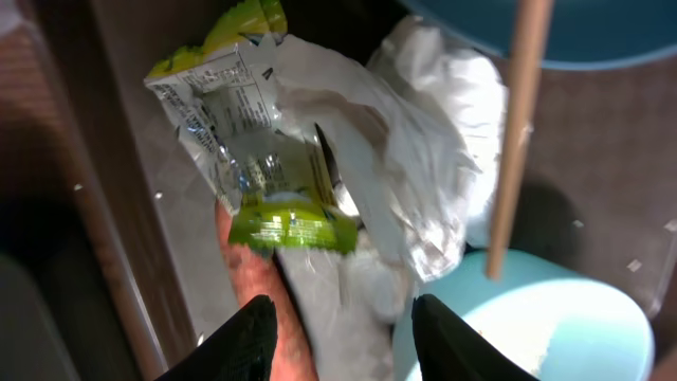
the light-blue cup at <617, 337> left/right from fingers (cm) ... 13.1 right
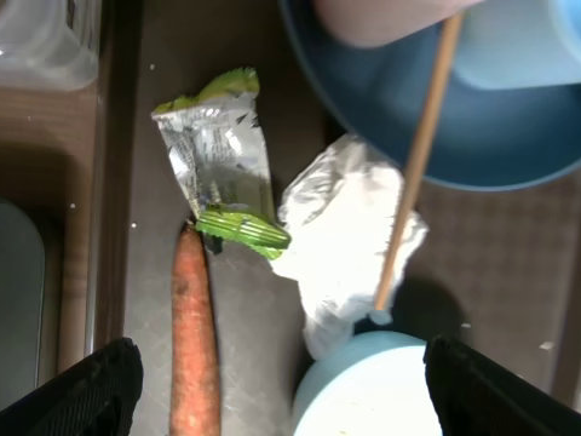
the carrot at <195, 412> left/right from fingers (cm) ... 4.2 left
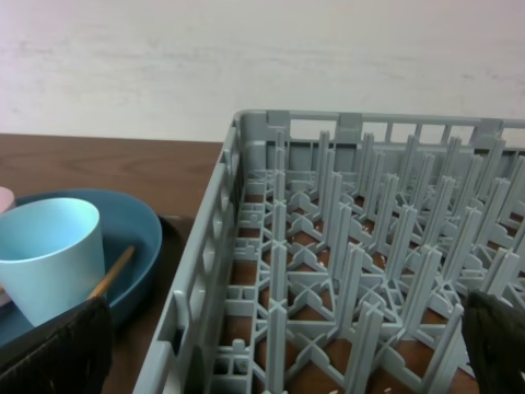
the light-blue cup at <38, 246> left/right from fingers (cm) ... 19.4 left
